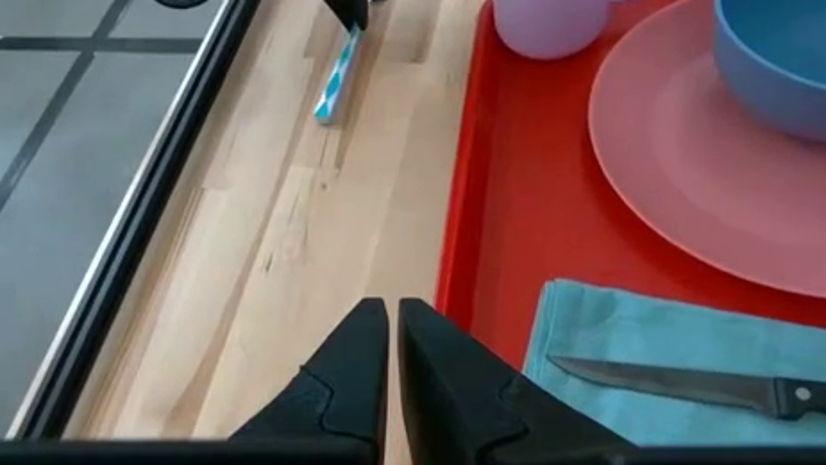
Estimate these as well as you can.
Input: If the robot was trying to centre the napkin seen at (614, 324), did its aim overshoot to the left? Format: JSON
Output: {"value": "yes"}
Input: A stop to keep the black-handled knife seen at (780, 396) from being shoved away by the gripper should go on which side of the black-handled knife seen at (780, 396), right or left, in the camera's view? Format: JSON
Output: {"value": "right"}
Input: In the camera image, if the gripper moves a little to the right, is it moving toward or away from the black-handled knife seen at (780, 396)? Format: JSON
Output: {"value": "toward"}
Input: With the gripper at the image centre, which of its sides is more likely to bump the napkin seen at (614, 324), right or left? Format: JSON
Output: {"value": "right"}
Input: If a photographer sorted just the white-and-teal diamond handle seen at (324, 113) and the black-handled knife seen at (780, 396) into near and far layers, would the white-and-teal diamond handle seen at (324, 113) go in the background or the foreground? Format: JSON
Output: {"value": "the background"}
